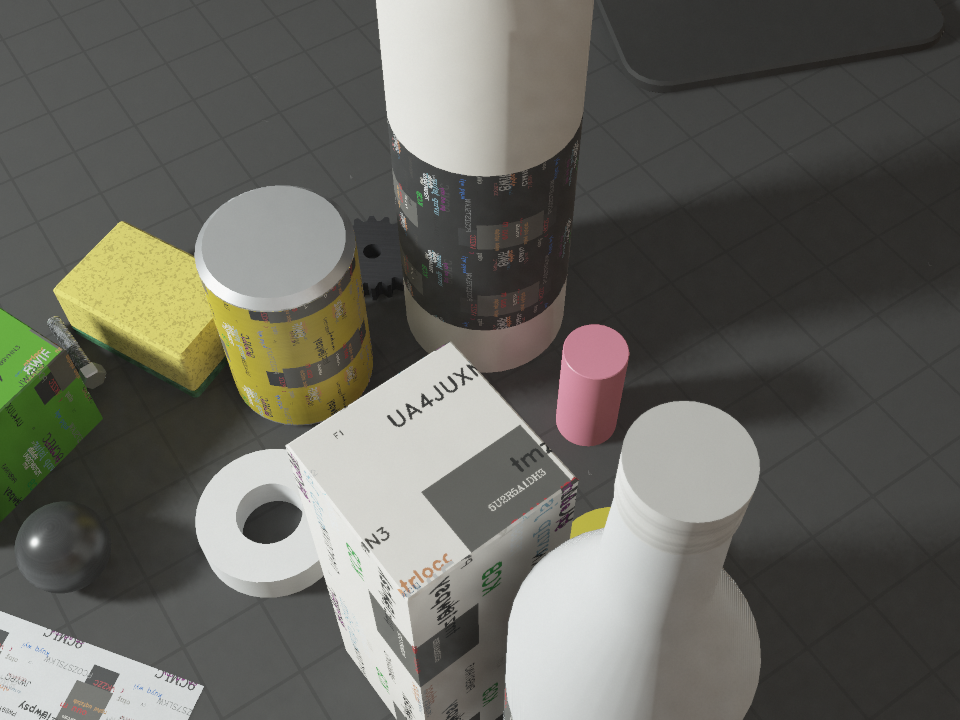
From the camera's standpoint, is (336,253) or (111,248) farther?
(111,248)

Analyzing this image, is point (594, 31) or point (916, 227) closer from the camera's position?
point (916, 227)

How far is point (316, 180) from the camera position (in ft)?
2.288

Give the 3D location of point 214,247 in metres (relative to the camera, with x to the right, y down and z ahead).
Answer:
(-0.121, -0.051, 0.529)

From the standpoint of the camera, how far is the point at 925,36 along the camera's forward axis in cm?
75.0

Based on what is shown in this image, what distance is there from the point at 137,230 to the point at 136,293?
0.043 metres

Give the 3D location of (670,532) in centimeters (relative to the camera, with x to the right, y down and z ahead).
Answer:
(4.1, 3.7, 24.9)

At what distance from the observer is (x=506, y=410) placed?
1.244ft

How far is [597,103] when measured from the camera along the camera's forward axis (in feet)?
2.401

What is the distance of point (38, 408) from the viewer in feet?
1.822

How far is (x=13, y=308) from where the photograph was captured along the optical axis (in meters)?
0.646

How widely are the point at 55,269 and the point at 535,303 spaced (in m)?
0.283

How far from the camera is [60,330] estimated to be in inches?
24.65

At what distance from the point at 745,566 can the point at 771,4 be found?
40.0 cm

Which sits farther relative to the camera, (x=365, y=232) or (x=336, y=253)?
(x=365, y=232)

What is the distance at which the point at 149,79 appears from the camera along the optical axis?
74.5 centimetres

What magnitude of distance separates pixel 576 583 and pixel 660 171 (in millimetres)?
432
